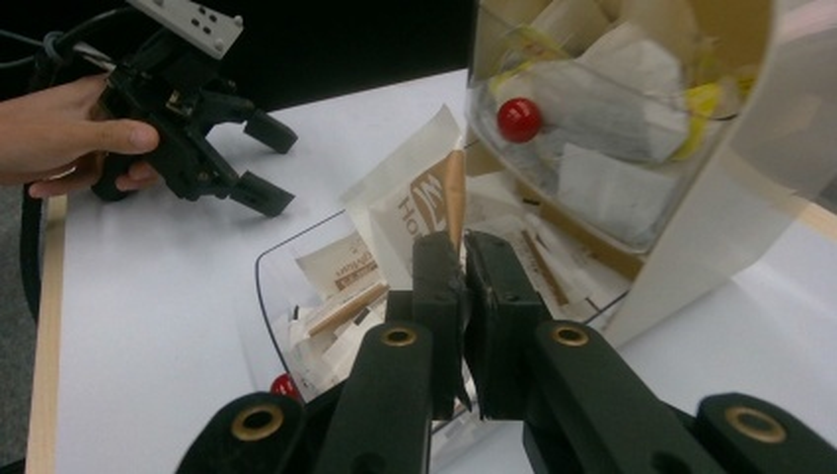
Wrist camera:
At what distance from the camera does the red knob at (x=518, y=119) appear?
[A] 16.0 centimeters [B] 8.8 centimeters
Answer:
[A]
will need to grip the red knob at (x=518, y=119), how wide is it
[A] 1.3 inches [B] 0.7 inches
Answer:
[B]
